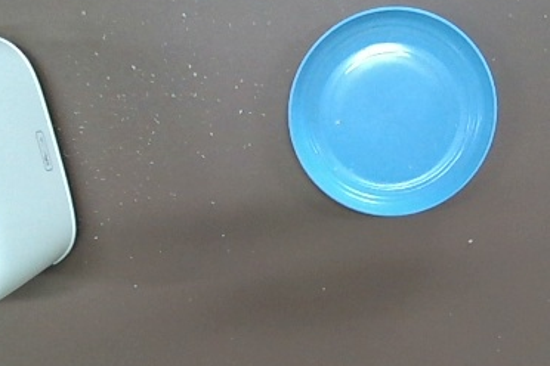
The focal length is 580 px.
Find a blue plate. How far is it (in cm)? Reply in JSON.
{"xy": [394, 98], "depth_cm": 55.4}
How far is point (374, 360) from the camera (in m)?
0.621
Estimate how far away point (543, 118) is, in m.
0.570
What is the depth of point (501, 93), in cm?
56.4
